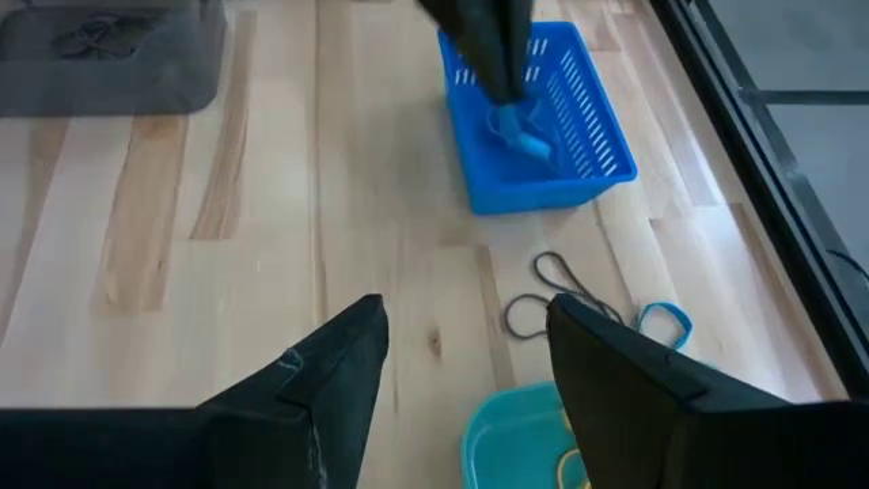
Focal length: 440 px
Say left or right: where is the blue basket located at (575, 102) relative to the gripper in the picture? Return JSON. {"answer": "right"}
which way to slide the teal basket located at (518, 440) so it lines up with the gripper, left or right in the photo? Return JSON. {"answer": "left"}
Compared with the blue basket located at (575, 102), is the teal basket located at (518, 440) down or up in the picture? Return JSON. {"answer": "down"}
